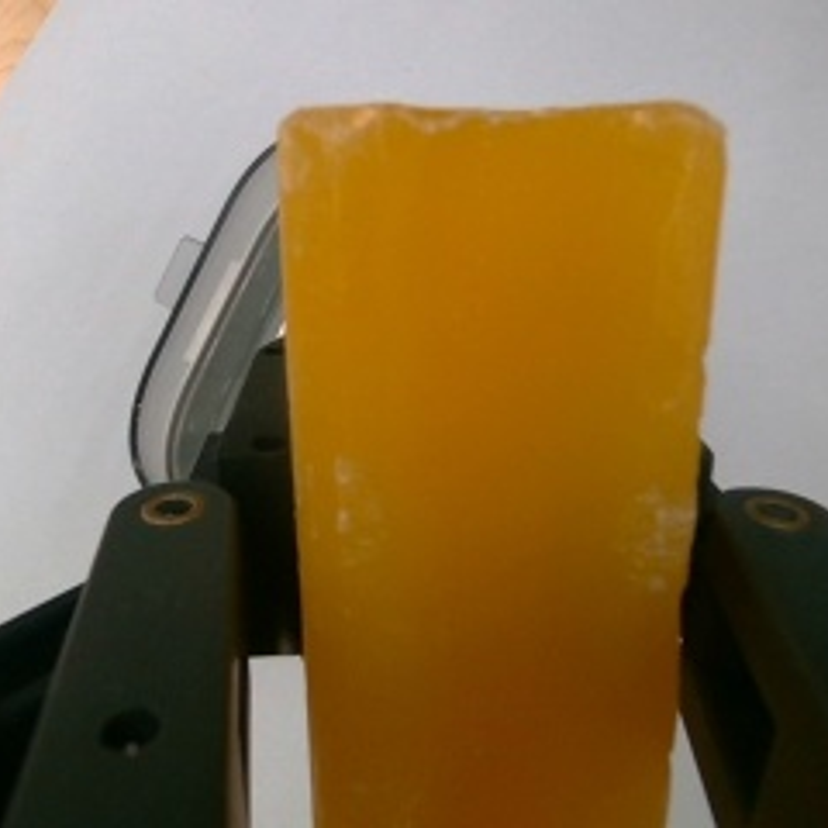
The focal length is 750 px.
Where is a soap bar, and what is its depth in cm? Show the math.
Position in the image: (501, 232)
Edges: (294, 465), (695, 465)
Span in pixels = 695 − 294 = 401 px
Physical span ≈ 3.8 cm
Distance from the camera = focal length × physical span / span in pixels = 750 × 3.8 / 401 = 7.1 cm
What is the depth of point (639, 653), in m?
0.075
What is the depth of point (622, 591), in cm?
7.3
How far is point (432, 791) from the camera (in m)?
0.077
